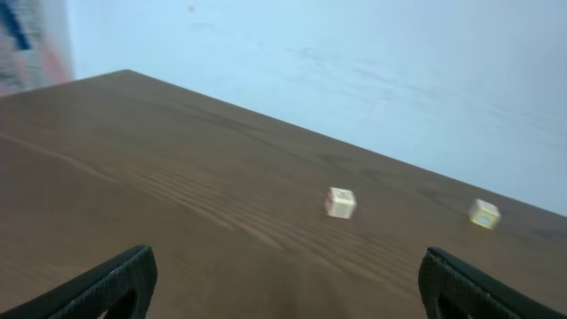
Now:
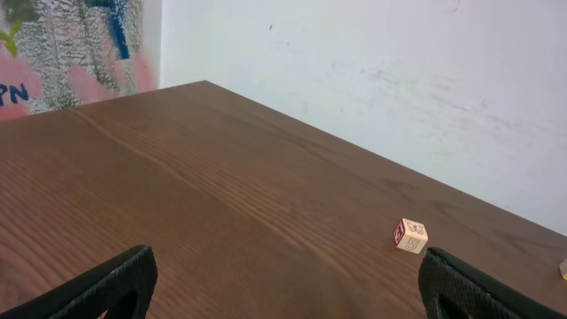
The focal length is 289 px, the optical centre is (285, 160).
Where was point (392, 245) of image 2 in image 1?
[323, 214]
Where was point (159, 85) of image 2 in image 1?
[75, 77]
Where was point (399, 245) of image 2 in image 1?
[329, 213]
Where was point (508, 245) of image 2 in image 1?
[428, 200]
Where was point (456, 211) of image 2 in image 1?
[384, 175]
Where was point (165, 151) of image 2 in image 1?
[80, 149]
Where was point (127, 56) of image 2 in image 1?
[27, 46]
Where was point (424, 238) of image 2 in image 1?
[353, 203]
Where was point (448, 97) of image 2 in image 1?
[369, 69]
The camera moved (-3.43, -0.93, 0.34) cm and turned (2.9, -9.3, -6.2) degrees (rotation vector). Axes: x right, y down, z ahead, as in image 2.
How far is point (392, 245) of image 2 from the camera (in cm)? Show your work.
Match in image 1: (323, 214)
Lens distortion: small
Without the rotation = (323, 214) rotated by (-2.9, 9.3, 6.2) degrees = (366, 238)
Disparity in x = 366 - 392 = -26 px
Pixels from centre = 366 - 285 = 81 px
Depth = (focal length * move right - pixels from centre * move ahead) / disparity = (289 * (-3.43) - 81 * 0.34) / (-26) = (-991.27 - 27.54) / (-26) = -1018.81 / (-26) = 39.2 cm
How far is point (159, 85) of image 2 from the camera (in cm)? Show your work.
Match in image 1: (75, 77)
Lens distortion: small
Without the rotation = (75, 77) rotated by (-2.9, 9.3, 6.2) degrees = (150, 82)
Disparity in x = 150 - 159 = -9 px, too small to triangulate
Estimated depth ~ 90.3 cm
